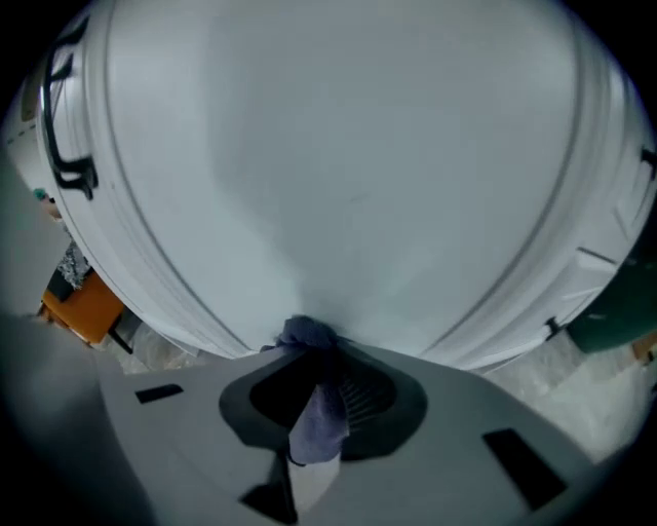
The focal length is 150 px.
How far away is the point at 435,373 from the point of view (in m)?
0.056

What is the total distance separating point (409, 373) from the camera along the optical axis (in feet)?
0.199

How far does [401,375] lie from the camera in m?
0.060

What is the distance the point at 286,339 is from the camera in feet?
0.354

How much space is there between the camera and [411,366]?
66 mm

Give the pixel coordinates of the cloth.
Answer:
(316,412)

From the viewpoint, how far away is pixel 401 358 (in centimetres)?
7.7
